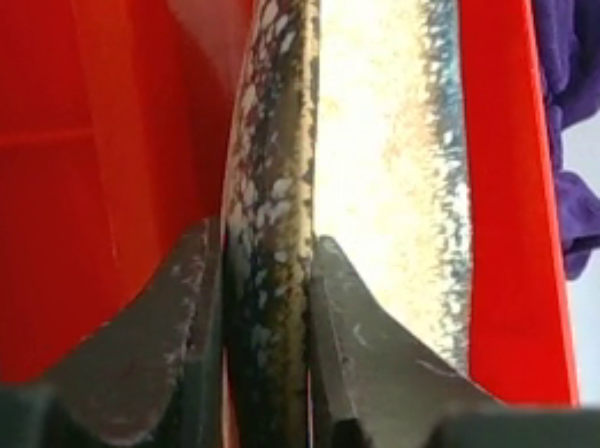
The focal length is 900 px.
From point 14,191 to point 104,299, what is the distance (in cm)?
3.5

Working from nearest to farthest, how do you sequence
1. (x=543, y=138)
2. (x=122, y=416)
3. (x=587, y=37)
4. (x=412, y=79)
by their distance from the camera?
(x=122, y=416), (x=412, y=79), (x=543, y=138), (x=587, y=37)

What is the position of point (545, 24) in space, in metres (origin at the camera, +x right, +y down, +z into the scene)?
(0.139, -0.113, 0.498)

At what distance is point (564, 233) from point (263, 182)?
423mm

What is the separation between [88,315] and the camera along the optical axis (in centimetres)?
19.6

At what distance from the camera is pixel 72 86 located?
0.178 metres

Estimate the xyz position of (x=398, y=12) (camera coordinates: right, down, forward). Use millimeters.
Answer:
(21, -44, 185)

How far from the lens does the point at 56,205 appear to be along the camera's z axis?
19.3 cm

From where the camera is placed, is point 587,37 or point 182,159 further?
point 587,37

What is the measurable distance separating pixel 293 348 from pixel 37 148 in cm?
9.7

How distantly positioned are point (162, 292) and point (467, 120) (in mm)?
333

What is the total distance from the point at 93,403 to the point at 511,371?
0.390m

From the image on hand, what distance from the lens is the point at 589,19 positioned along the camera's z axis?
1.810 feet

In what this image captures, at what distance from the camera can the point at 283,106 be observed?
12.6cm

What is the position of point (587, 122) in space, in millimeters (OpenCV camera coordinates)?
(247, -88, 768)

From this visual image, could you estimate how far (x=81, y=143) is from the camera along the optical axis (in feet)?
0.595

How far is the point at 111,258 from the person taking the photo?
0.606 ft

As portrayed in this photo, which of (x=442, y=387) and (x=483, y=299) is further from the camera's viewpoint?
(x=483, y=299)

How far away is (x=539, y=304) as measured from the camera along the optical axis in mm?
429

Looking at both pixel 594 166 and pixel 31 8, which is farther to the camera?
pixel 594 166

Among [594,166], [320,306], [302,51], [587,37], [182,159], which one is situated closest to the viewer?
[320,306]

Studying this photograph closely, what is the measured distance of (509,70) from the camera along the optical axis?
0.409 m
